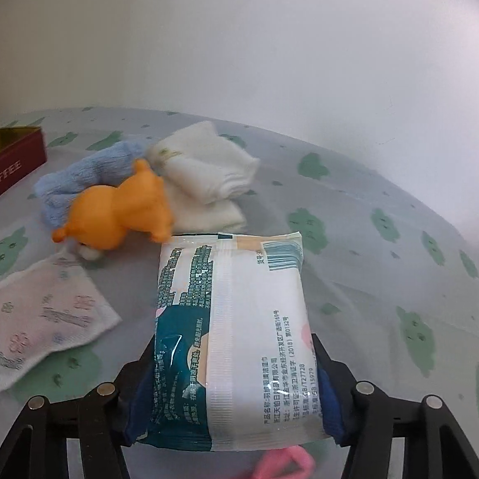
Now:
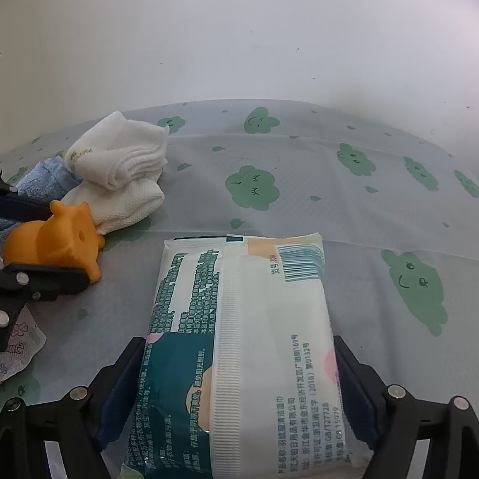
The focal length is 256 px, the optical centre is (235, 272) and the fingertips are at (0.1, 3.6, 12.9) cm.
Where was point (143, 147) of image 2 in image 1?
[237, 172]
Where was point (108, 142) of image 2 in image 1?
[200, 152]
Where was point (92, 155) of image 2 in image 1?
[186, 160]
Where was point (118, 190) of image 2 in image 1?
[205, 205]
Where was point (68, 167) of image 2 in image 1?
[153, 160]
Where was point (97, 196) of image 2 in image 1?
[180, 202]
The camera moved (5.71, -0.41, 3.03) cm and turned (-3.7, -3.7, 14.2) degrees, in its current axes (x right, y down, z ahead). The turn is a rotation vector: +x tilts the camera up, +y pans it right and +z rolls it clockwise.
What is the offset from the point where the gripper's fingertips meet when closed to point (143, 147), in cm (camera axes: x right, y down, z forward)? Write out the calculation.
Same point in image 1: (237, 172)
Lens distortion: too large to triangulate
Estimated depth: about 16.2 cm
Right of the camera: about -6.7 cm
Down from the camera: about -9.1 cm
From the fingertips = (right, down, depth) - fingertips = (-6.7, -9.1, 16.2) - (0.1, 3.6, 12.9) = (-6.8, -12.7, 3.3) cm
Would the fingertips close on that exact spot? no
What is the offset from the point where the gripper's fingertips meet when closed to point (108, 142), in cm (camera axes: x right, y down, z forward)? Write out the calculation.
Same point in image 1: (200, 152)
Lens distortion: too large to triangulate
Estimated depth: about 16.7 cm
Right of the camera: about -10.1 cm
Down from the camera: about -10.4 cm
From the fingertips = (right, down, depth) - fingertips = (-10.1, -10.4, 16.7) - (0.1, 3.6, 12.9) = (-10.2, -14.0, 3.8) cm
Would the fingertips close on that exact spot? no
